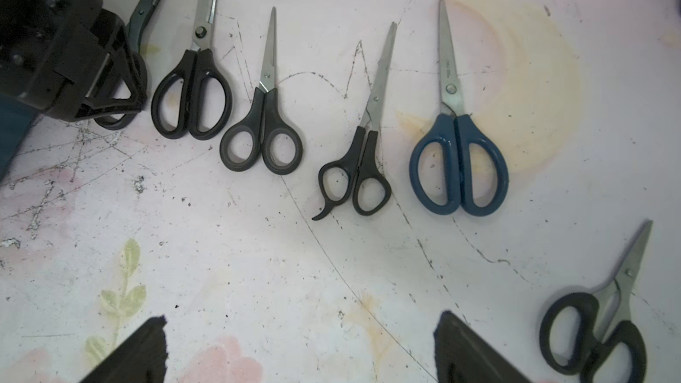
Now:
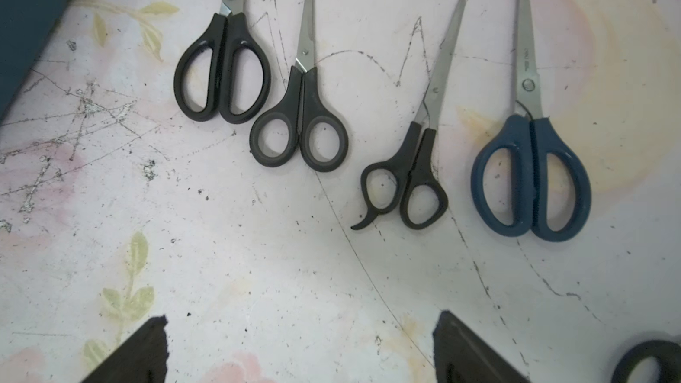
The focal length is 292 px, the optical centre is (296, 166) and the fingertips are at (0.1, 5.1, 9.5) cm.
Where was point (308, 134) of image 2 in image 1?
[269, 144]
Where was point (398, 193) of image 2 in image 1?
[349, 186]
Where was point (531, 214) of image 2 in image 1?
[459, 195]
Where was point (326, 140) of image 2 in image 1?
[285, 148]
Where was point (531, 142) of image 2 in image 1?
[456, 135]
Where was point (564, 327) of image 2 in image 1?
[498, 289]
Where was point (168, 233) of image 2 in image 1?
[156, 238]
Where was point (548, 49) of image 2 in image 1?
[467, 58]
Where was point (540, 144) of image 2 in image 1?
[463, 137]
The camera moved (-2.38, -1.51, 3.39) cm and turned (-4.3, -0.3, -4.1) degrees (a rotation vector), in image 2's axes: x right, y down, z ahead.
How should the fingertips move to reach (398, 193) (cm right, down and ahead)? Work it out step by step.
In image 1: (349, 186)
Lens distortion: small
Without the rotation = (349, 186) rotated by (4.3, 0.3, 4.1) degrees = (350, 168)
Shift in x = 350 - 398 = -48 px
Pixels from centre = 350 - 296 = 54 px
Depth = (focal length * move right - pixels from centre * move ahead) / shift = (292 * (-2.38) - 54 * 3.39) / (-48) = (-694.96 - 183.06) / (-48) = -878.02 / (-48) = 18.3 cm
Right of the camera = (x - centre x) * depth / focal length = (398 - 296) * 18.3 / 292 = 6.4 cm
Down from the camera = (y - centre y) * depth / focal length = (193 - 166) * 18.3 / 292 = 1.7 cm
From the fingertips = (right, down, depth) - fingertips = (6.4, 1.7, 18.3) - (0.1, 5.1, 9.5) = (6.3, -3.4, 8.8) cm
Between the fingers? no
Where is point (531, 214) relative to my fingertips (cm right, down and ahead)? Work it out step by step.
In image 1: (459, 195)
Lens distortion: small
Without the rotation = (459, 195) rotated by (4.3, 0.3, 4.1) degrees = (458, 185)
Shift in x = 458 - 531 = -73 px
Pixels from centre = 458 - 296 = 162 px
Depth = (focal length * move right - pixels from centre * move ahead) / shift = (292 * (-2.38) - 162 * 3.39) / (-73) = (-694.96 - 549.18) / (-73) = -1244.14 / (-73) = 17.0 cm
Right of the camera ~ 13.7 cm
Down from the camera ~ 2.6 cm
From the fingertips = (right, down, depth) - fingertips = (13.7, 2.6, 17.0) - (0.1, 5.1, 9.5) = (13.6, -2.5, 7.5) cm
Between the fingers? no
